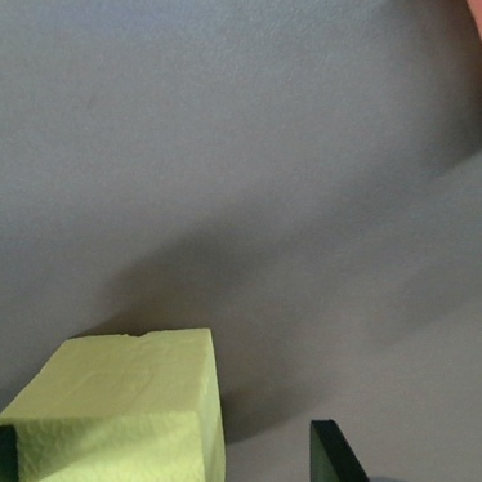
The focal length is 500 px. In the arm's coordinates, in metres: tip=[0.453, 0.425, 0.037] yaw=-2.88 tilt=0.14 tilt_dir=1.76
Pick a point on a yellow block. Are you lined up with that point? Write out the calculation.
Yellow block: at (124, 440)
Going straight down, the gripper lands at: (164, 428)
Gap right in the image: about -0.009 m
Gap up in the image: about 0.014 m (measured parallel to the ground, though from here the point appears below the landing spot)
Image right, in the arm's axes = (cos(yaw), sin(yaw)) = (cos(-2.88), sin(-2.88)) = (-0.966, -0.259)
Image up, in the arm's axes = (-sin(yaw), cos(yaw)) = (0.259, -0.966)
Move = gap right * image right + gap up * image up = -0.009 * (-0.966, -0.259) + 0.014 * (0.259, -0.966) = (0.012, -0.011) m
New position = tip + move = (0.453, 0.425) + (0.012, -0.011) = (0.465, 0.414) m
Distance to move = sqrt(0.012^2 + (-0.011)^2) = 0.016 m
Lined up (within 0.02 m)? 0.016 < 0.02, so yes
